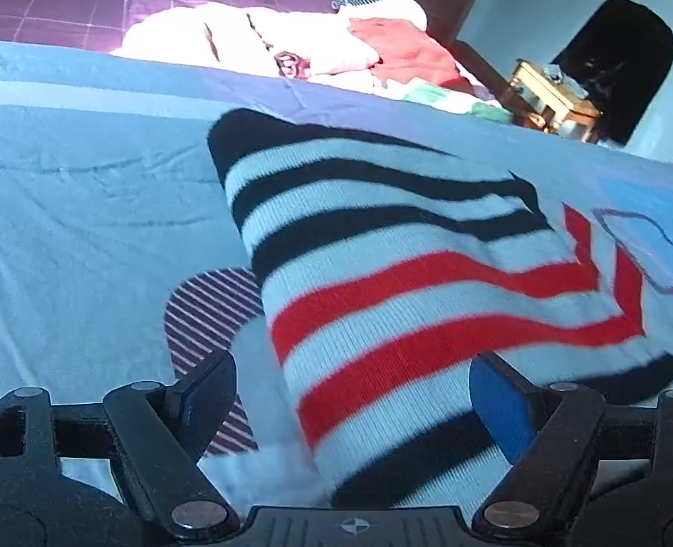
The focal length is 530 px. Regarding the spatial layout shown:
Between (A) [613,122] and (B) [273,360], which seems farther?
(A) [613,122]

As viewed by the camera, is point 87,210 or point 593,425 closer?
point 593,425

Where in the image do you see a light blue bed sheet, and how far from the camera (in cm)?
(22, 204), 21.0 cm

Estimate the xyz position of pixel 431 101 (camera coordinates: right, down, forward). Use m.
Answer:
(0.201, -0.362, 1.079)

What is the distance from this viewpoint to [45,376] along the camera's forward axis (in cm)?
16.7

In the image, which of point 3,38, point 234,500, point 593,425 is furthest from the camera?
point 3,38

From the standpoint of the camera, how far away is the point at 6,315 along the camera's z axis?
174mm

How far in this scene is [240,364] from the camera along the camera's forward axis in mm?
206

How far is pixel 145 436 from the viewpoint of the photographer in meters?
0.081

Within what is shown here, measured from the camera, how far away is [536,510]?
0.063 m

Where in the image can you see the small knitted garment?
(414, 268)

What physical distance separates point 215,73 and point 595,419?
0.351 metres

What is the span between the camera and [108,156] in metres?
0.254

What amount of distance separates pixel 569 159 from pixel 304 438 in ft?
1.437

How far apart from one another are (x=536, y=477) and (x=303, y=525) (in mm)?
34

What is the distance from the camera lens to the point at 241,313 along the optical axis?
0.735 feet

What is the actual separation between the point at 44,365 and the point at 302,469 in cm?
10.0

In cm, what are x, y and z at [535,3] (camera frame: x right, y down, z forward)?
(123.8, -166.4, 285.8)

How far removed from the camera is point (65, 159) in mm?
240
